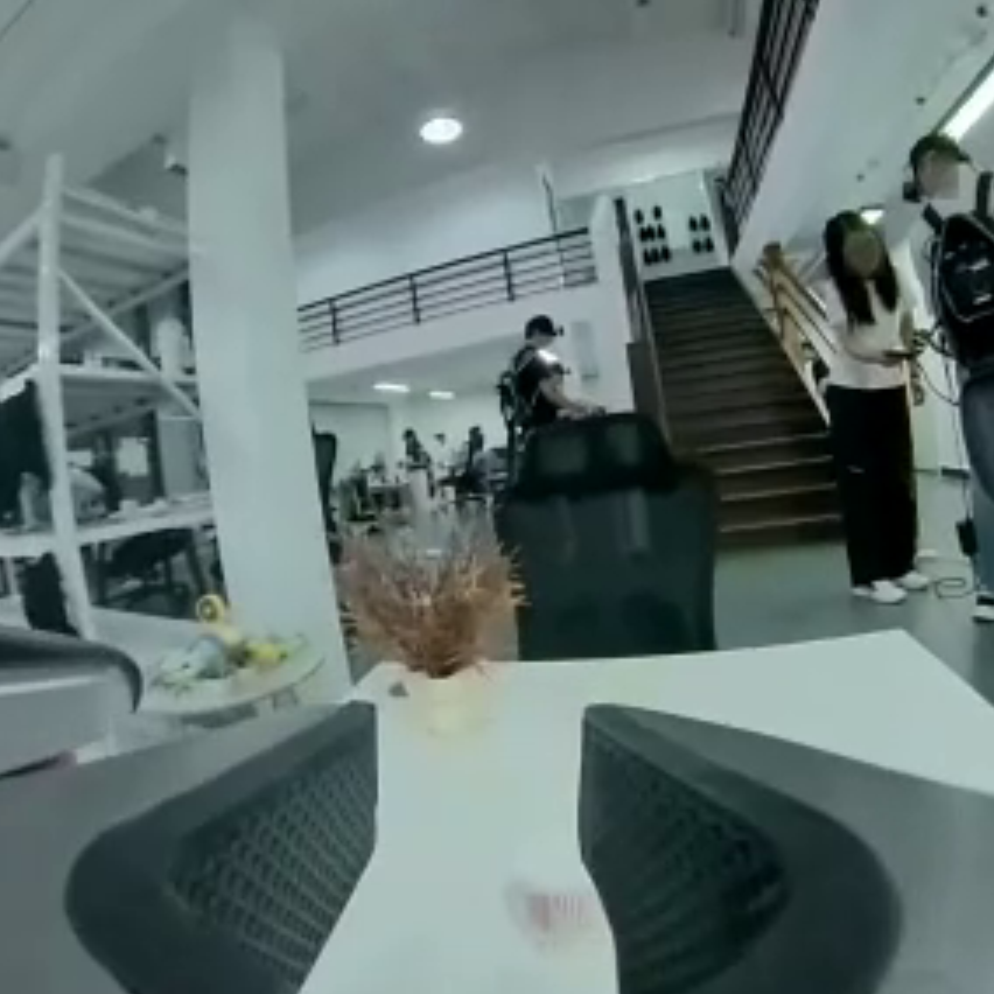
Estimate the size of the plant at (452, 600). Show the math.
True span ≈ 20.1 cm
Edges: (343, 613), (520, 593)
Span in pixels = √((520 - 343)² + (613 - 593)²) = 178 px
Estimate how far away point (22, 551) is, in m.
1.094
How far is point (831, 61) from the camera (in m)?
2.086
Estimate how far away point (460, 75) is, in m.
5.234
